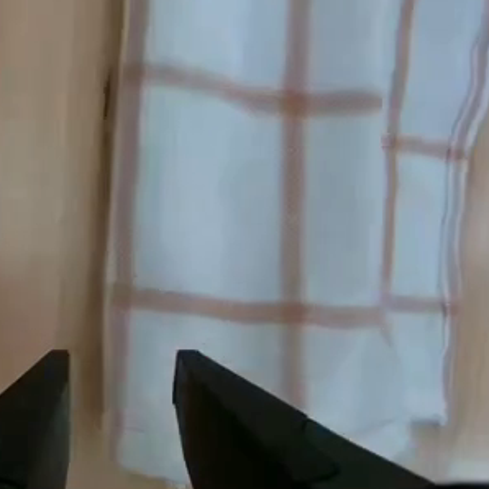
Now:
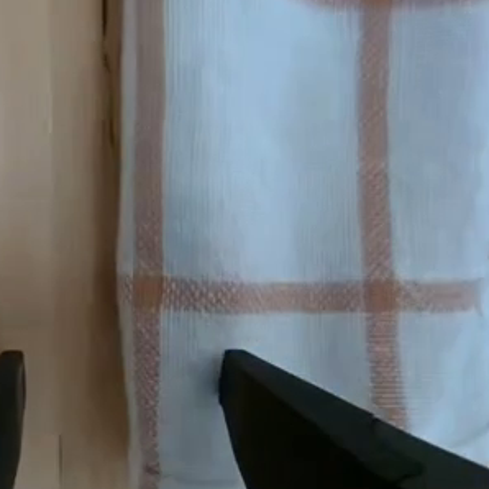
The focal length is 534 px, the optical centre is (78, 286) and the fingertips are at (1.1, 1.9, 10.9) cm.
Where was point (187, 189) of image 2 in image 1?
[152, 228]
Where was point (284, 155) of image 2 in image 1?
[231, 207]
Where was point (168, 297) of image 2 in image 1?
[137, 301]
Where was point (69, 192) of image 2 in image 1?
[74, 223]
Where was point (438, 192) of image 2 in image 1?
[340, 242]
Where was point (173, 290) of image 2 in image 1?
[141, 296]
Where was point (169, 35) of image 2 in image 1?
[148, 124]
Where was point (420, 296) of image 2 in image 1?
[322, 315]
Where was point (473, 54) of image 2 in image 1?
[362, 148]
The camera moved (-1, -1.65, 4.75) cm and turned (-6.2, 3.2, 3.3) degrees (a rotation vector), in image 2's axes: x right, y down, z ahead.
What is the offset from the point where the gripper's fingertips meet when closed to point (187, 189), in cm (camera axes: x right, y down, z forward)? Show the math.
Match in image 1: (152, 228)
Lens distortion: small
With the camera's turn undone = (152, 228) rotated by (6.2, -3.2, -3.3) degrees = (118, 166)
Parallax in x = 118 - 187 = -69 px
Pixels from centre = 118 - 78 = 40 px
Depth = (focal length × move right - pixels from centre × move ahead) / parallax = (534 × (-1) - 40 × 4.75) / (-69) = (-534 - 190) / (-69) = -724 / (-69) = 10.5 cm
Right of the camera = (x - centre x) × depth / focal length = (187 - 78) × 10.5 / 534 = 2.1 cm
Down from the camera = (y - centre y) × depth / focal length = (189 - 286) × 10.5 / 534 = -1.9 cm
Offset = (right, down, depth) - fingertips = (2.1, -1.9, 10.5) - (1.1, 1.9, 10.9) = (1.0, -3.8, -0.4) cm
Would the fingertips close on that exact spot? no
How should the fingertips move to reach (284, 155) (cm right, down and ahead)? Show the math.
Match in image 1: (231, 207)
Lens distortion: small
With the camera's turn undone = (231, 207) rotated by (6.2, -3.2, -3.3) degrees = (196, 140)
Parallax in x = 196 - 284 = -88 px
Pixels from centre = 196 - 78 = 118 px
Depth = (focal length × move right - pixels from centre × move ahead) / parallax = (534 × (-1) - 118 × 4.75) / (-88) = (-534 - 560.5) / (-88) = -1094.5 / (-88) = 12.4 cm
Right of the camera = (x - centre x) × depth / focal length = (284 - 78) × 12.4 / 534 = 4.8 cm
Down from the camera = (y - centre y) × depth / focal length = (155 - 286) × 12.4 / 534 = -3.0 cm
Offset = (right, down, depth) - fingertips = (4.8, -3.0, 12.4) - (1.1, 1.9, 10.9) = (3.7, -4.9, 1.5) cm
Would the fingertips close on that exact spot? no
